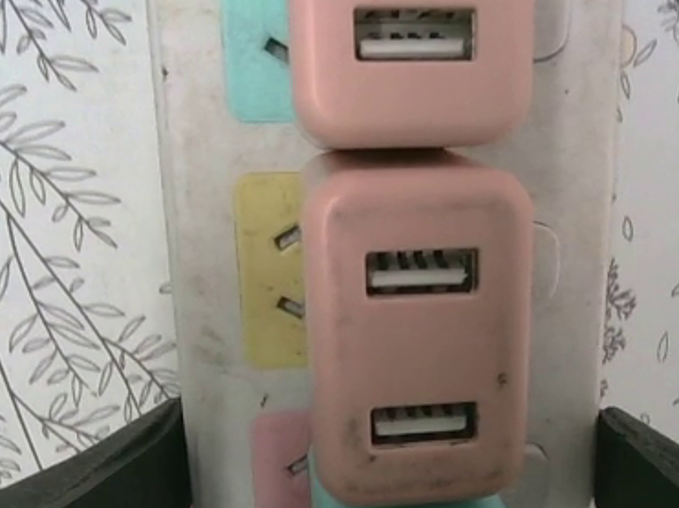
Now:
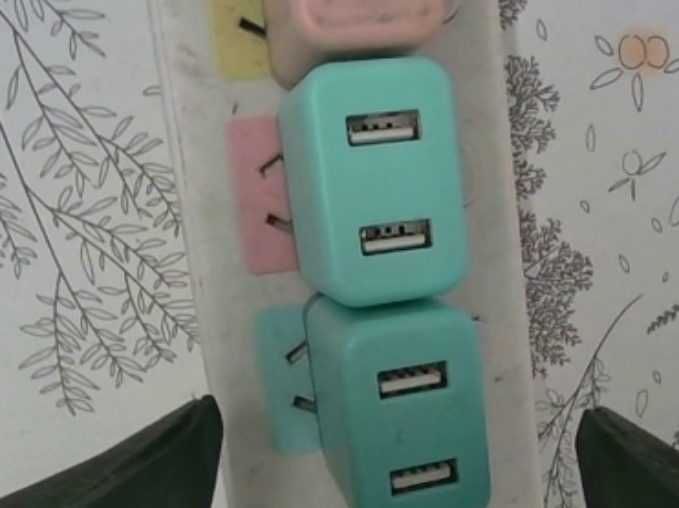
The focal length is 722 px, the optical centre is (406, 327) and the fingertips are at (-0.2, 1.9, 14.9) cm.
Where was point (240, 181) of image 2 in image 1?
[262, 481]
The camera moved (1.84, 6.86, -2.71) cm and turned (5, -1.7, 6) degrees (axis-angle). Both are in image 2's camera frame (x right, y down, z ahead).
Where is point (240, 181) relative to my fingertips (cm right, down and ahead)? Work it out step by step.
In image 1: (262, 481)
Lens distortion: small
With the camera's turn undone = (262, 481) rotated by (-5, 1.7, -6) degrees = (301, 561)
Disparity in y = 561 − 181 = 380 px
Pixels from centre = 561 − 327 = 234 px
Depth = (focal length × move down − pixels from centre × move ahead) ÷ disparity = (722 × 6.86 − 234 × (-2.71)) ÷ 380 = (4952.92 − (-634.14)) ÷ 380 = 5587.06 ÷ 380 = 14.7 cm
Right of the camera = (x − centre x) × depth ÷ focal length = (240 − 406) × 14.7 ÷ 722 = -3.4 cm
Down from the camera = (y − centre y) × depth ÷ focal length = (181 − 327) × 14.7 ÷ 722 = -3.0 cm
From the fingertips = (right, down, depth) − fingertips = (-3.4, -3.0, 14.7) − (-0.2, 1.9, 14.9) = (-3.2, -4.9, -0.2) cm
Between the fingers? no
